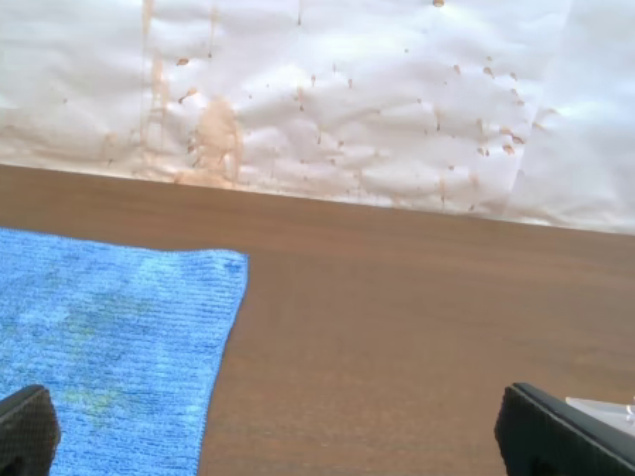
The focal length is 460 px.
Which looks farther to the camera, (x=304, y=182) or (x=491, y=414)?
(x=304, y=182)

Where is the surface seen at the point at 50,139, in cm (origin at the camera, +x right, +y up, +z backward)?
(-36.4, 13.5, -58.7)

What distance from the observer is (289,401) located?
31.6 centimetres

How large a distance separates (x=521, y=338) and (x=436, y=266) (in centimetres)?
12.0

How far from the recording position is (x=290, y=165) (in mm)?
613

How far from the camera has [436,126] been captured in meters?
0.60

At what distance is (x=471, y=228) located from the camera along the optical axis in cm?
61.3

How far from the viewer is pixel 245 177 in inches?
24.35

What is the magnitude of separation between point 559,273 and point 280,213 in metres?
0.32

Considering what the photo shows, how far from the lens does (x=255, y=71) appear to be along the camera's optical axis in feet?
1.84

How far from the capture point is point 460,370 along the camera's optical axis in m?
0.37

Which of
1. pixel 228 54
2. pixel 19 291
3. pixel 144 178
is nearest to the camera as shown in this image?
pixel 19 291

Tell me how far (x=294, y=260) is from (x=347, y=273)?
5.6cm

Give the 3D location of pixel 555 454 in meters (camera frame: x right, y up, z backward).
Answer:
(0.038, -0.035, -0.077)

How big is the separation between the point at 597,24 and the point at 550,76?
0.07m

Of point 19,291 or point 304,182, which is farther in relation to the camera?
point 304,182

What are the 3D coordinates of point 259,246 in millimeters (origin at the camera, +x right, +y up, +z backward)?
(-64, -9, -494)

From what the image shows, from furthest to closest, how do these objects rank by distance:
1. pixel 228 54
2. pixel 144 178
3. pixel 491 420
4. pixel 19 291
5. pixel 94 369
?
pixel 144 178 → pixel 228 54 → pixel 19 291 → pixel 491 420 → pixel 94 369

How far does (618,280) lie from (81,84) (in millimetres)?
676

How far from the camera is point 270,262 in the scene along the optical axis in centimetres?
47.1

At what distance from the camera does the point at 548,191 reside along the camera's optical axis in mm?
636

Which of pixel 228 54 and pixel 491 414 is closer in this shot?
pixel 491 414
